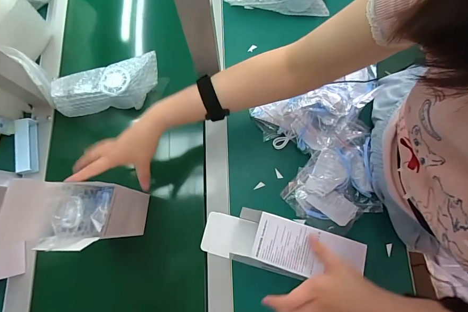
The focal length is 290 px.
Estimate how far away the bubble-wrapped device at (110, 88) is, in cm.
55.8
